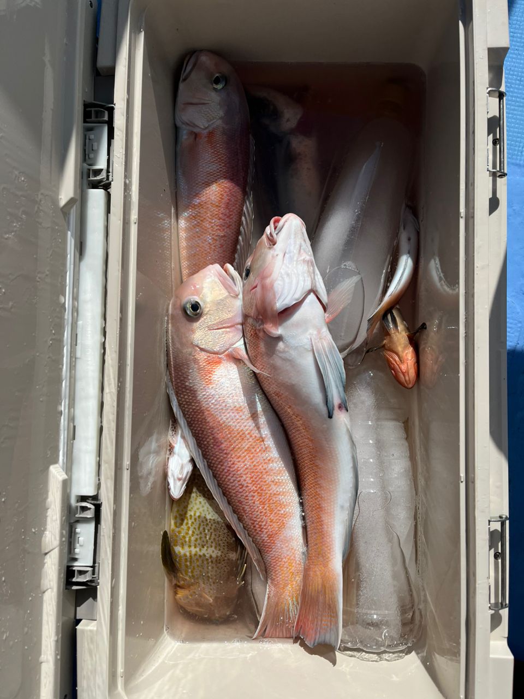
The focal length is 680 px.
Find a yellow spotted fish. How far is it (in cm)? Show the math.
Pixel: (202, 554)
Edge pixels: (194, 471), (214, 620)
Size in pixels = sqrt((214 - 194)^2 + (620 - 471)^2) = 150 px
Real size: about 15.0 cm
Distance from the camera = focal length * real size / size in pixels = 680 * 15.0 / 150 = 68.0 cm
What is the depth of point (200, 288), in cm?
65.9
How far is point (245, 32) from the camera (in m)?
0.69
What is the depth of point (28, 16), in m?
0.51
